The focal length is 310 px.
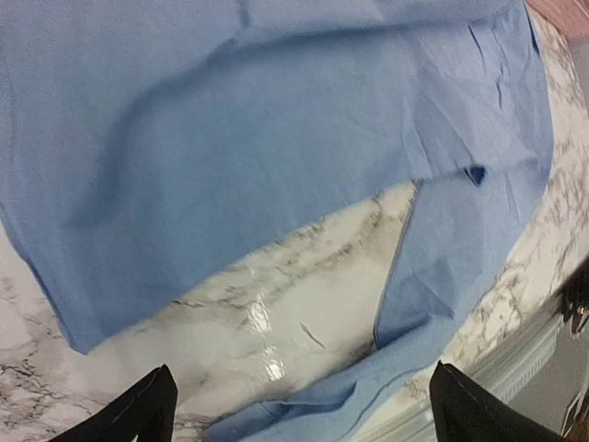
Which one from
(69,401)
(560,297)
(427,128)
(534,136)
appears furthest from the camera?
(560,297)

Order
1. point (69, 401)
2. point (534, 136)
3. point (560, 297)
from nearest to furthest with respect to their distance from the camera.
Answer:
1. point (69, 401)
2. point (534, 136)
3. point (560, 297)

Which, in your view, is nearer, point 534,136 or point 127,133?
point 127,133

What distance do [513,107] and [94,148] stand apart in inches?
16.83

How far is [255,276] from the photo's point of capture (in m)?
0.200

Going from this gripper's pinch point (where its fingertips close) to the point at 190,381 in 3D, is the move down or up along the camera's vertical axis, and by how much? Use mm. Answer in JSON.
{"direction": "down", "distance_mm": 53}

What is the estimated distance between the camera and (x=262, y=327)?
0.203 m

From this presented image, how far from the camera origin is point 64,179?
0.154 metres

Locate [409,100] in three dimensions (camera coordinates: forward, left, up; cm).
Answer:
(24.0, -9.3, 10.8)

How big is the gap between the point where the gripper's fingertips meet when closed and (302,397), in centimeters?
13.4

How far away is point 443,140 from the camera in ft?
0.823

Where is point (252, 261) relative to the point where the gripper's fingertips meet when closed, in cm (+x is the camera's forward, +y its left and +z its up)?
(10.6, 3.2, 3.1)

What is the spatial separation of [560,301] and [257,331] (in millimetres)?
486

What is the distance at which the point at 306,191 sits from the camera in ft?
0.690

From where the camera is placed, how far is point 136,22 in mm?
162

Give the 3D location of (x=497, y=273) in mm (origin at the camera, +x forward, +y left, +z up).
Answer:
(292, -217, -50)

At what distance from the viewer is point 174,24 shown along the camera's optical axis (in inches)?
6.76

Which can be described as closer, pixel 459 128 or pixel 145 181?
pixel 145 181

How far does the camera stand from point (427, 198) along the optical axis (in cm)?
24.9

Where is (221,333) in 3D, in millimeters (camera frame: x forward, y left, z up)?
(193, 52, -71)

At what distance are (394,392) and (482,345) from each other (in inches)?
5.07

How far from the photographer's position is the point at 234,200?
7.63 inches

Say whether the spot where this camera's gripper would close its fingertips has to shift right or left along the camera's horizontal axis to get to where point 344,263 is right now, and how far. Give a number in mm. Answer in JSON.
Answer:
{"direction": "right", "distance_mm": 31}

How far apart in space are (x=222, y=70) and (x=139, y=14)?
0.257 feet

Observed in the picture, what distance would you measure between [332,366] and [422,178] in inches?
6.71

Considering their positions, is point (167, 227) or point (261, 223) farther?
point (261, 223)

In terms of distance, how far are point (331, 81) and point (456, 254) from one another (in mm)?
188
